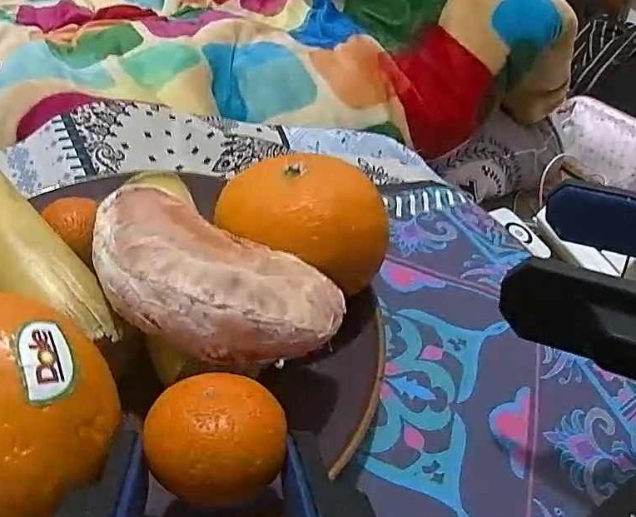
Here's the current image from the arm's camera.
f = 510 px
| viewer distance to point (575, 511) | 161 mm |
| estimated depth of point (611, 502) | 165 mm |
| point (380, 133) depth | 536 mm |
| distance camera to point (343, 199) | 176 mm |
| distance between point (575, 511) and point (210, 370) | 148 mm |
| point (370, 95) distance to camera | 541 mm |
